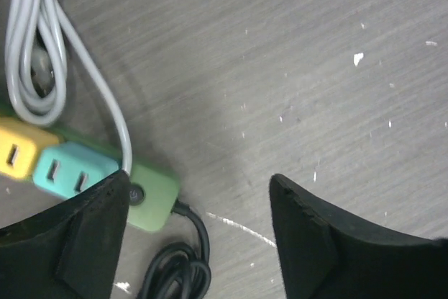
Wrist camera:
moving the gripper right: does that increase its distance from the yellow plug at (5, 145)?
1) No
2) Yes
2

To widen the gripper's gap from the teal plug at (72, 166), is a move to the left or to the right needed?
1) left
2) right
2

which direction does the teal plug at (72, 166) need to be dragged to reach the green power strip at (157, 181), right or left?
1) left
2) right
2

